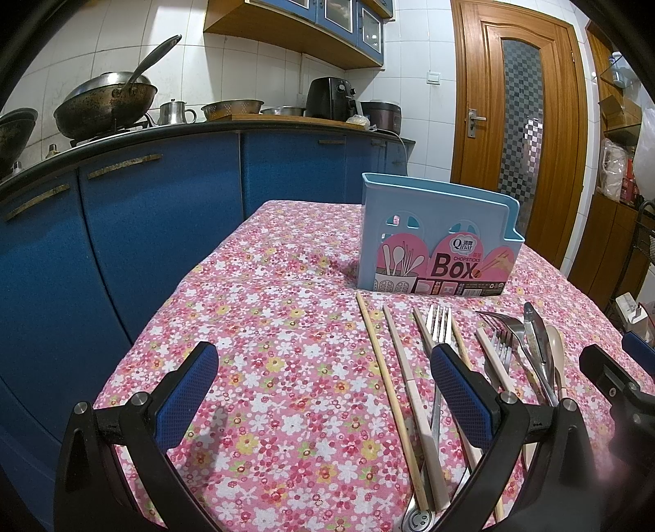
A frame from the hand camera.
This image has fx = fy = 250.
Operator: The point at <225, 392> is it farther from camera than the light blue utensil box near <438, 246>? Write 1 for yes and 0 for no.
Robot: 0
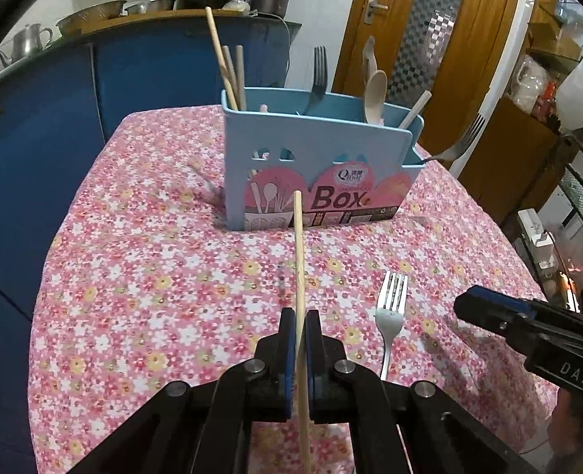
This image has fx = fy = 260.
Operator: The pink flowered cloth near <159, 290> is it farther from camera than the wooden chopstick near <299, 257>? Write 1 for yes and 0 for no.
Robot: 1
